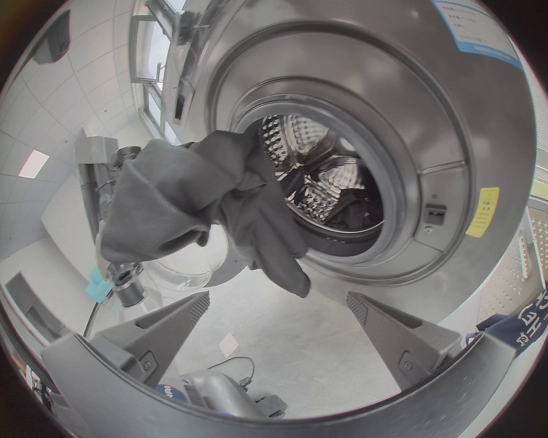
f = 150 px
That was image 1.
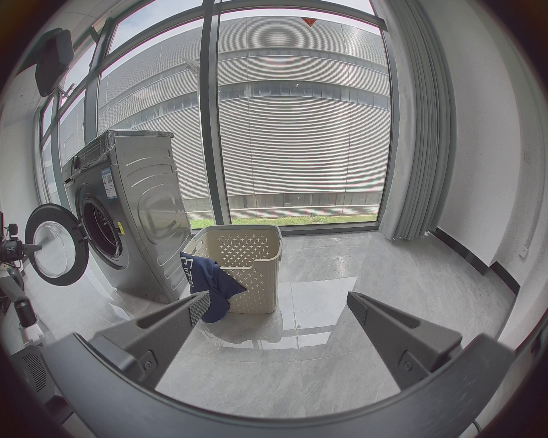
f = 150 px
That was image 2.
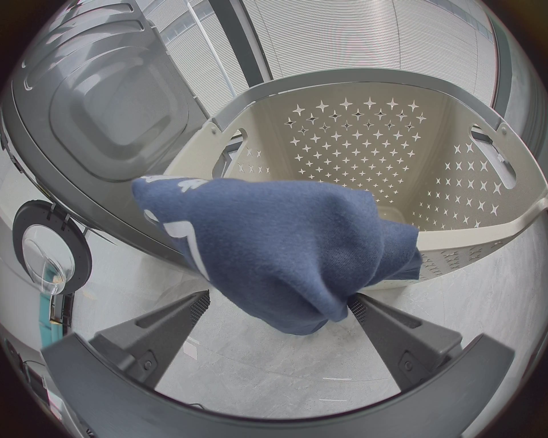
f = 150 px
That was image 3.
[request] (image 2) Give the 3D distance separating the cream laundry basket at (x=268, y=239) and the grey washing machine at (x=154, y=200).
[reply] 55.1cm
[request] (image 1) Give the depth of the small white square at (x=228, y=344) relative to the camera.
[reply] 52.3cm
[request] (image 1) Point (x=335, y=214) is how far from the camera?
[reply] 37.3cm
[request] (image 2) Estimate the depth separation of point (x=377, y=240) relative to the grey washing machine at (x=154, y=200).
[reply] 55.0cm
